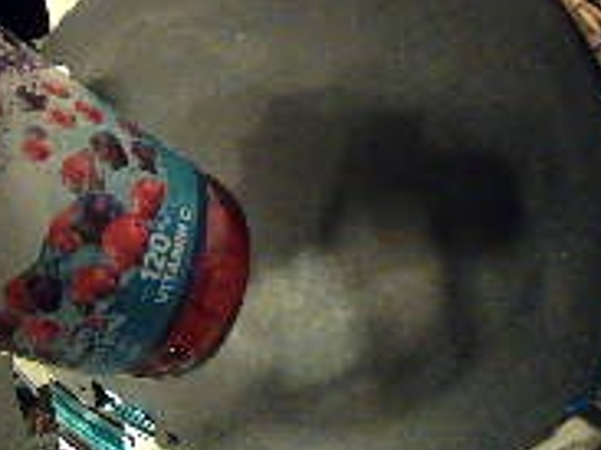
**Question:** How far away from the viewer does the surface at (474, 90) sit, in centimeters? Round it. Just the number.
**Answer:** 18

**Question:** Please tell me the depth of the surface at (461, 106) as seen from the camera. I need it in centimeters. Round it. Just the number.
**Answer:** 18

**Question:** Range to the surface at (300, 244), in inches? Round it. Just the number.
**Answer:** 8

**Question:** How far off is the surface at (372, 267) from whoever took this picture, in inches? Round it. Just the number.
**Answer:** 7

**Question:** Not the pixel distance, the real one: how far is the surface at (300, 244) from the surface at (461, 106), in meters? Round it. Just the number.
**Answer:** 0.18

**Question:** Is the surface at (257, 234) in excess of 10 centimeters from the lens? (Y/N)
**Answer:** Y.

